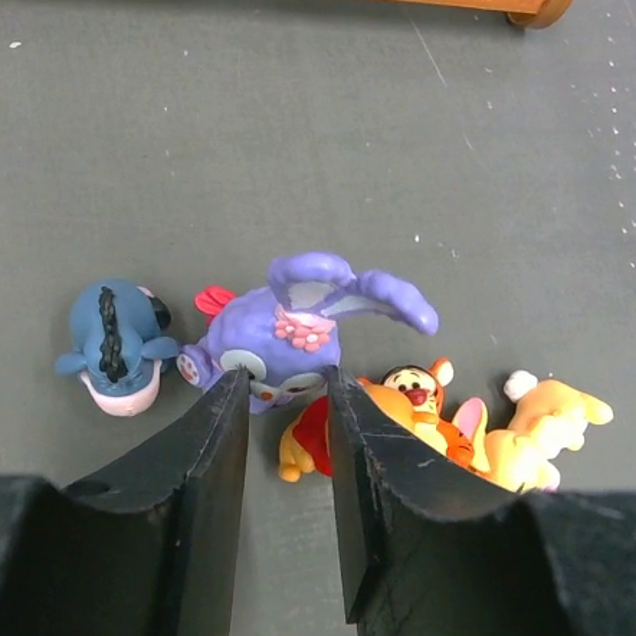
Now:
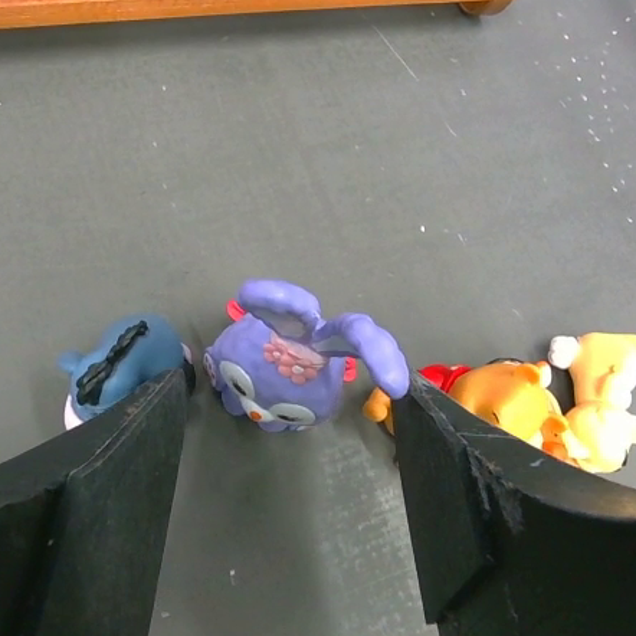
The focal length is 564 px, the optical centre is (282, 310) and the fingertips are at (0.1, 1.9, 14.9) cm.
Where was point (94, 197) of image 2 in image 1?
[95, 153]
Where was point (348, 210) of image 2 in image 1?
[346, 207]
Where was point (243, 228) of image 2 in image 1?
[237, 208]
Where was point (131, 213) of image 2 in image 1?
[129, 175]
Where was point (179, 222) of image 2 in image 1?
[174, 191]
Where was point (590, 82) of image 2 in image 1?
[625, 116]
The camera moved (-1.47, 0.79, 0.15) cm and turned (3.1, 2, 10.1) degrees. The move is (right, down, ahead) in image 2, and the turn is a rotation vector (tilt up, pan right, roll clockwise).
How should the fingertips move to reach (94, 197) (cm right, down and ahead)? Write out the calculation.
In image 1: (95, 153)
Lens distortion: small
Without the rotation = (95, 153) rotated by (-3.1, -2, -10.1) degrees = (53, 220)
Disparity in x = 53 − 94 = -41 px
Pixels from centre = 53 − 282 = -229 px
Depth = (focal length × move right − pixels from centre × move ahead) ÷ disparity = (564 × (-1.47) − (-229) × 0.15) ÷ (-41) = (-829.08 − (-34.35)) ÷ (-41) = -794.73 ÷ (-41) = 19.4 cm
Right of the camera = (x − centre x) × depth ÷ focal length = (94 − 282) × 19.4 ÷ 564 = -6.5 cm
Down from the camera = (y − centre y) × depth ÷ focal length = (197 − 310) × 19.4 ÷ 564 = -3.9 cm
From the fingertips = (right, down, depth) − fingertips = (-6.5, -3.9, 19.4) − (0.1, 1.9, 14.9) = (-6.6, -5.8, 4.5) cm
Between the fingers? no
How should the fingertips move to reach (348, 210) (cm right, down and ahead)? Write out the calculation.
In image 1: (346, 207)
Lens distortion: small
Without the rotation = (346, 207) rotated by (-3.1, -2, -10.1) degrees = (310, 231)
Disparity in x = 310 − 348 = -38 px
Pixels from centre = 310 − 282 = 28 px
Depth = (focal length × move right − pixels from centre × move ahead) ÷ disparity = (564 × (-1.47) − 28 × 0.15) ÷ (-38) = (-829.08 − 4.2) ÷ (-38) = -833.28 ÷ (-38) = 21.9 cm
Right of the camera = (x − centre x) × depth ÷ focal length = (348 − 282) × 21.9 ÷ 564 = 2.6 cm
Down from the camera = (y − centre y) × depth ÷ focal length = (210 − 310) × 21.9 ÷ 564 = -3.9 cm
From the fingertips = (right, down, depth) − fingertips = (2.6, -3.9, 21.9) − (0.1, 1.9, 14.9) = (2.5, -5.8, 7.0) cm
Between the fingers? no
